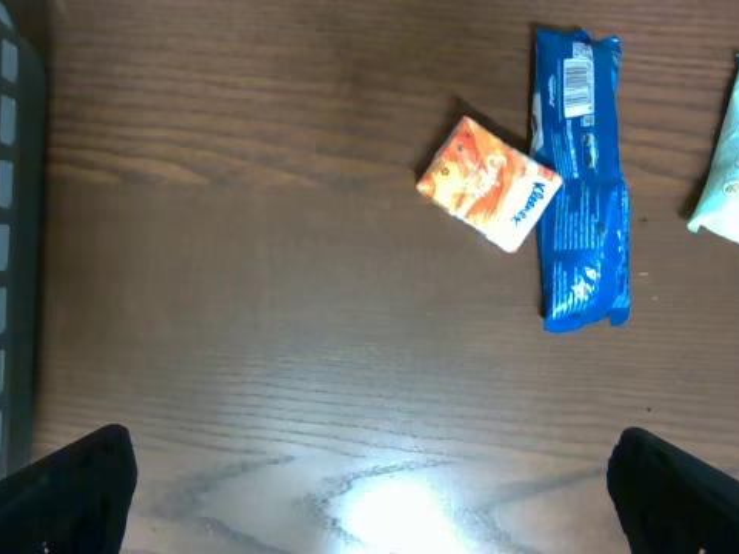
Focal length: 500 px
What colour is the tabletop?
Dark brown

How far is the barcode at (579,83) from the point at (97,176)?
312mm

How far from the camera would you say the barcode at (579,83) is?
297mm

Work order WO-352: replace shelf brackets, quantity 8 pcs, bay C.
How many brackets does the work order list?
The work order lists 8 pcs of shelf brackets.

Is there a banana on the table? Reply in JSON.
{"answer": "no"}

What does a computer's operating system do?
It manages the computer's hardware and lets other programs run on it.

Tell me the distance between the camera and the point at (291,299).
332mm

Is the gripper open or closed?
It is open

